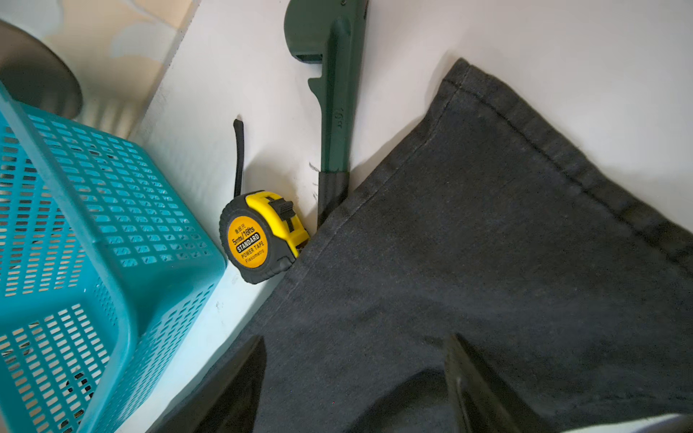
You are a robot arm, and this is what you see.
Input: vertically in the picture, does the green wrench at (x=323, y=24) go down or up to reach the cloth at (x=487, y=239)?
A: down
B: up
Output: A
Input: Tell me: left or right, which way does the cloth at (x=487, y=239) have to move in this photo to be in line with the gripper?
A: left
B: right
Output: A
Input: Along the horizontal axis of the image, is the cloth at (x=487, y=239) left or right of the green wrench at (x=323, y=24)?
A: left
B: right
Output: B
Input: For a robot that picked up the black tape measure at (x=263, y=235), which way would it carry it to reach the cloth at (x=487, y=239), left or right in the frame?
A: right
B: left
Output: A
